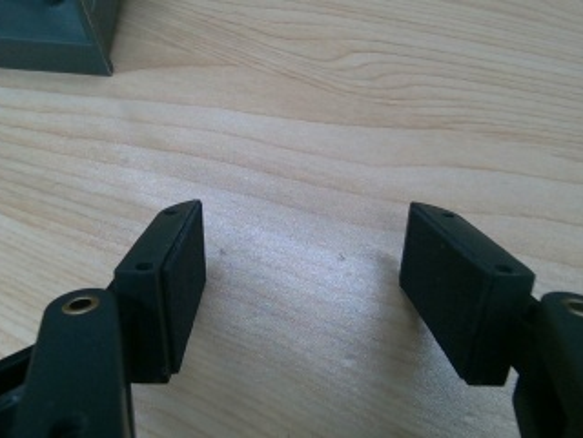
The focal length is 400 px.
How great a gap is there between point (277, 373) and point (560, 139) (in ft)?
0.397

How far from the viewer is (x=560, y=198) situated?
12.6cm

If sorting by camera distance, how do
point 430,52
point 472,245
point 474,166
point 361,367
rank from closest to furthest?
1. point 472,245
2. point 361,367
3. point 474,166
4. point 430,52

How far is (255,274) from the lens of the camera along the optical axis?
0.356ft

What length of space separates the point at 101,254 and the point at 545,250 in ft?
0.416

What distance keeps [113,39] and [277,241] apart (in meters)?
0.108

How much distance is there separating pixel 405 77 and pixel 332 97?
0.030m

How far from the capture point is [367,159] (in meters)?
0.129

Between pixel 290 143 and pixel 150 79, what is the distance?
5.9 centimetres

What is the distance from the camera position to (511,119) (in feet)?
0.462

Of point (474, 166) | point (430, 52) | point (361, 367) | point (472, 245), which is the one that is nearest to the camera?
point (472, 245)

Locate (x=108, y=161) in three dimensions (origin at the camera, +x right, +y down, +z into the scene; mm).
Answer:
(-59, -18, 124)

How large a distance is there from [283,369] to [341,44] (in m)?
0.123

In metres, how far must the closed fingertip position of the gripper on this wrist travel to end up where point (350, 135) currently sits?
0.043

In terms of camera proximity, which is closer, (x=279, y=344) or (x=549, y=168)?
(x=279, y=344)

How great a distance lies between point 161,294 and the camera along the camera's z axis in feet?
0.217

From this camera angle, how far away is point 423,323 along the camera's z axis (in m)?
0.104

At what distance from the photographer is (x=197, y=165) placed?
125 millimetres

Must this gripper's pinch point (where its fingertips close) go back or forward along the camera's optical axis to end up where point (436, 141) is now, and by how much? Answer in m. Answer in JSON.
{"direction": "forward", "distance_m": 0.022}

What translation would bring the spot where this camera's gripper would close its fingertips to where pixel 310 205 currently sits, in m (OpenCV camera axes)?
(0.002, -0.011, 0.007)

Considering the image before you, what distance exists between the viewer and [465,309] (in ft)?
0.237

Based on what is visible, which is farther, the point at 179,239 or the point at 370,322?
the point at 370,322

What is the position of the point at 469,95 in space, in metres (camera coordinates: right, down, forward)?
(0.064, -0.044, 0.146)

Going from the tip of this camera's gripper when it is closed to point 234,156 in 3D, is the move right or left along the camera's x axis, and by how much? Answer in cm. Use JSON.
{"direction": "left", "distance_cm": 2.2}

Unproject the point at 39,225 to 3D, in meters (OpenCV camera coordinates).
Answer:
(-0.074, 0.002, 0.113)

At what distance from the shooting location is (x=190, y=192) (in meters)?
0.120

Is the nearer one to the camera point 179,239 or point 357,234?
point 179,239
